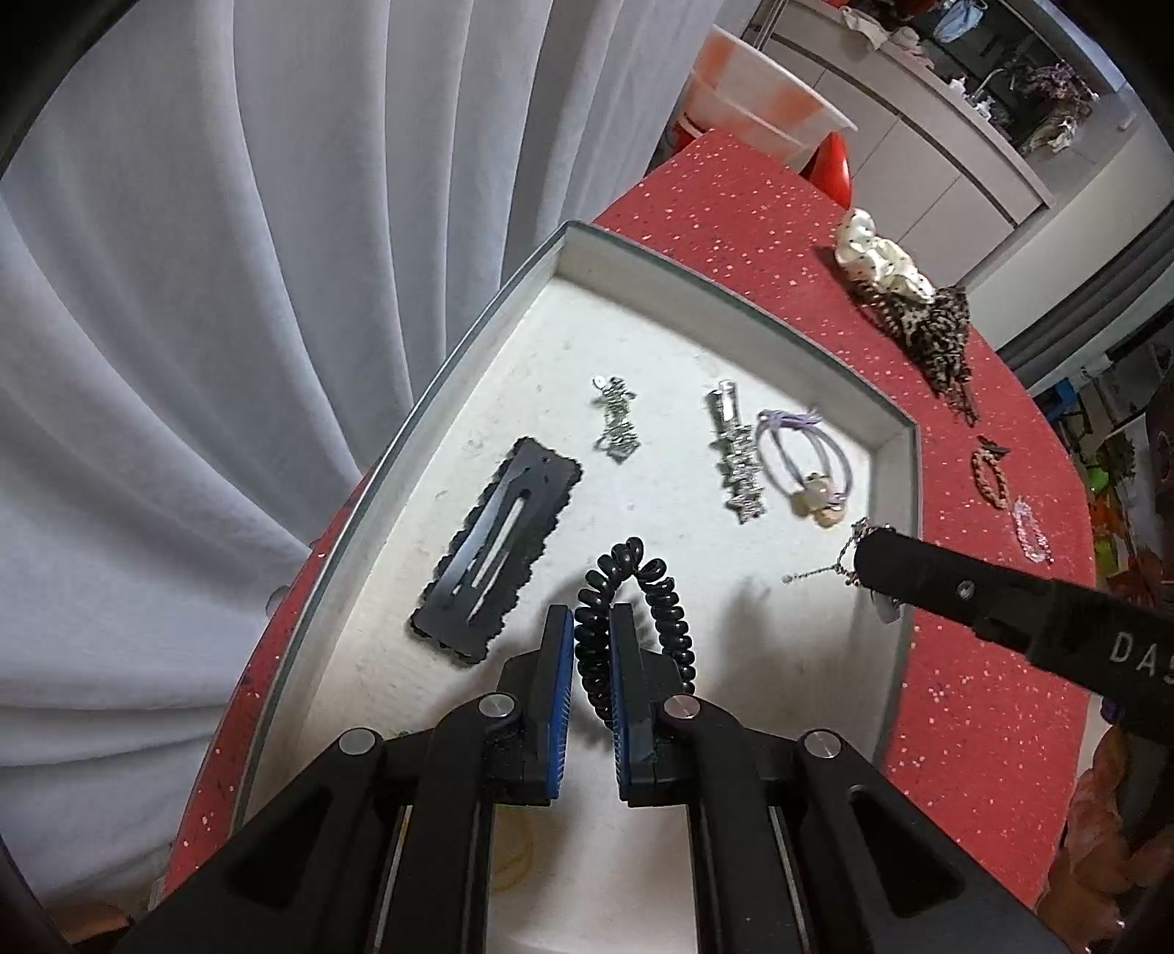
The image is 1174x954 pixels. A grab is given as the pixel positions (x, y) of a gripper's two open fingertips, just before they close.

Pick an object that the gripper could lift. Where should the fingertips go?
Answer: [[438, 661], [556, 445]]

